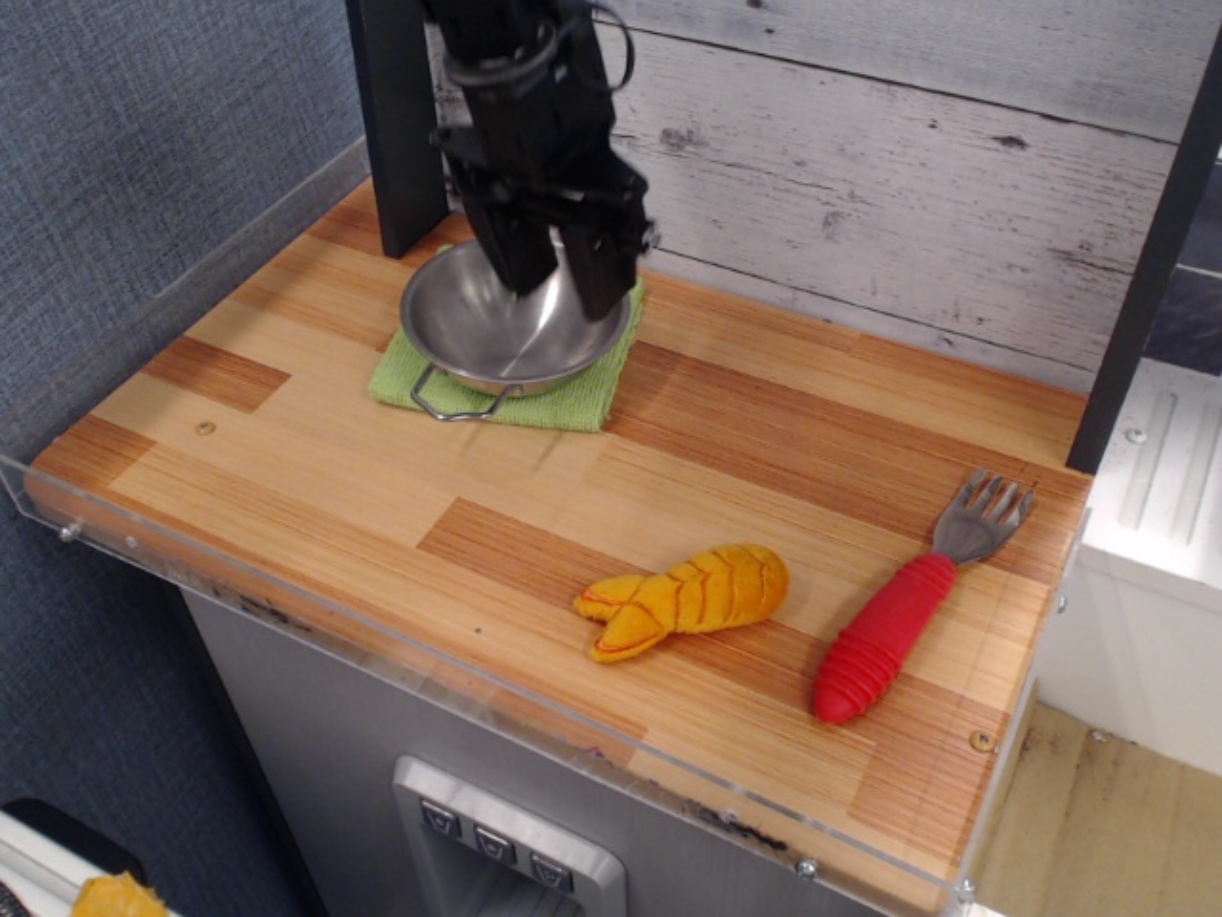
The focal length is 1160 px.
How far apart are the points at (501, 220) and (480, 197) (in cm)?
1.3
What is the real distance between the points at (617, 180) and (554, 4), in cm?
6.1
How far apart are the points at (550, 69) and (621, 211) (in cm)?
5.6
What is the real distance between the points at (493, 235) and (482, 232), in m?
0.006
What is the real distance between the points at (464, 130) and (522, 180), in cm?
4.7
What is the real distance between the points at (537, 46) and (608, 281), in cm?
9.6
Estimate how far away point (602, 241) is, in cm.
42.6
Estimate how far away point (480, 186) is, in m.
0.450
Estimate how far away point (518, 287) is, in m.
0.481
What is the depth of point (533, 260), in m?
0.482
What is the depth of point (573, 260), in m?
0.434
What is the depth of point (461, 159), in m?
0.461
